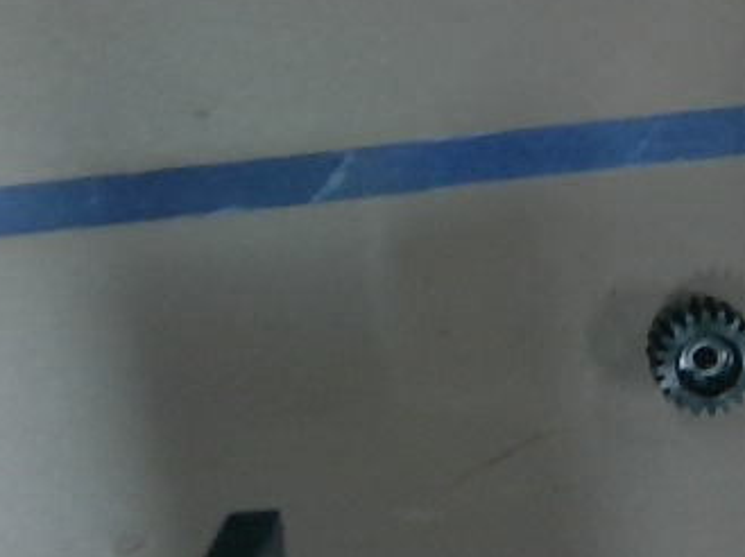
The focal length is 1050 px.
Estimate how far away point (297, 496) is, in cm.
21.8
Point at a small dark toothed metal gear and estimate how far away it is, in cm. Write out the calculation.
Location: (705, 358)
Opposite edges: (685, 296), (722, 408)
Apparent span = √((722 − 685)² + (408 − 296)²) = 118 px
True span ≈ 2.4 cm
Depth = focal length × true span ÷ apparent span = 1050 × 2.4 ÷ 118 = 21.4 cm
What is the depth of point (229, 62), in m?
0.205
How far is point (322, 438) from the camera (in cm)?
21.7
